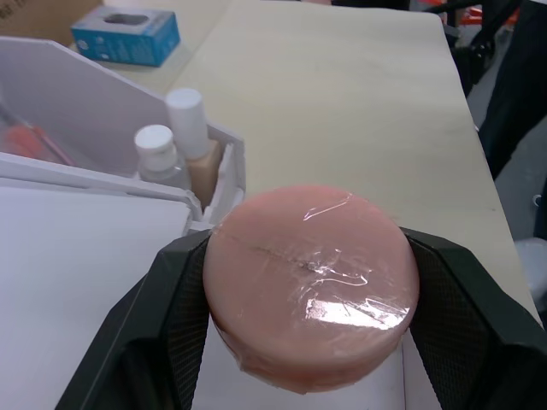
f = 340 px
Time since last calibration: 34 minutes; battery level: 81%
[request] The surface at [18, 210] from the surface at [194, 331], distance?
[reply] Approx. 13.2 centimetres.
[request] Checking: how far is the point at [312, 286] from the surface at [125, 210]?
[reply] Approx. 11.5 centimetres.
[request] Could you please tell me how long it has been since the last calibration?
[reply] It has been 34 minutes since the last calibration.
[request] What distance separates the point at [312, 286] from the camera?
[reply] Approx. 7.9 centimetres.
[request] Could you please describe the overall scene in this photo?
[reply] A black gripper holds a rounded pink object over a pale tabletop. Behind it are a white container with small white-capped bottles at its corner, a blue and white box, and part of a brown box. Some dark items and a grey floor can be seen past the table's edge.
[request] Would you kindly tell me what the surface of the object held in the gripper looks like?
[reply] It looks shiny and wrinkled, as if covered in clear plastic film.
